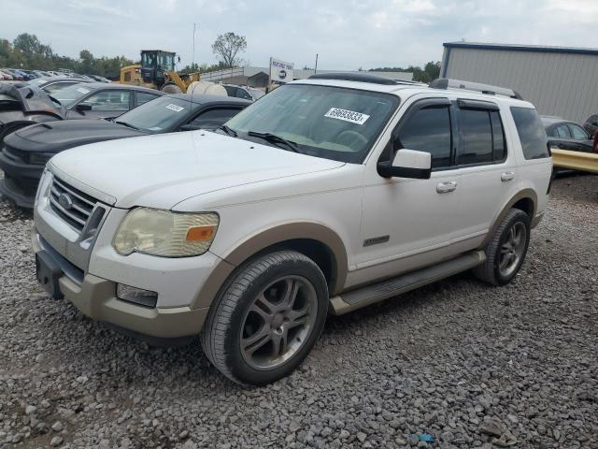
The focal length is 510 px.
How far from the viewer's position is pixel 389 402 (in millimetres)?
2982

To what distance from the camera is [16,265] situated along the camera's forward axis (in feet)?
14.5

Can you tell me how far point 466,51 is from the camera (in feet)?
76.1

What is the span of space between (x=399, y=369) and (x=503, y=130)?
2468 millimetres

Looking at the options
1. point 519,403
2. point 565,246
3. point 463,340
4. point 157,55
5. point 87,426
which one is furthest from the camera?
point 157,55

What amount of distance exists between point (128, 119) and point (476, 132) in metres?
4.59

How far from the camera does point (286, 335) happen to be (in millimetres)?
3094

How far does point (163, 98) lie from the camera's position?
7.18m

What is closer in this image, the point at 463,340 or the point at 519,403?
the point at 519,403

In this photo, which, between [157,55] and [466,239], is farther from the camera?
[157,55]

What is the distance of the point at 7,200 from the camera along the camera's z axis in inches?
242

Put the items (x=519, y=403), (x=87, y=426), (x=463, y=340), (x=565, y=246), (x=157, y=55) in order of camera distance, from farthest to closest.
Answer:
(x=157, y=55) → (x=565, y=246) → (x=463, y=340) → (x=519, y=403) → (x=87, y=426)

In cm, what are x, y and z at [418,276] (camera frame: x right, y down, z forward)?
(94, 41, 399)

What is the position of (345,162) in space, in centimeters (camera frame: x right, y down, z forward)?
(30, -40, 328)

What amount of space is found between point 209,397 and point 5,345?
4.62ft

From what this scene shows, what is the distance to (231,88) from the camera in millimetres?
21438

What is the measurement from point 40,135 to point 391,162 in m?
4.16

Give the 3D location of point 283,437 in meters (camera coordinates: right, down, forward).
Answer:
(-0.08, 1.10, 2.63)

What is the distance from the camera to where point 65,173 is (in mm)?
3041

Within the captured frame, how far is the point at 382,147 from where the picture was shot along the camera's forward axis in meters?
3.37

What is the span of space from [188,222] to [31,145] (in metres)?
3.70

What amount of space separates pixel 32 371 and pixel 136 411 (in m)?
0.75

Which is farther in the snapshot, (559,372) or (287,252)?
(559,372)
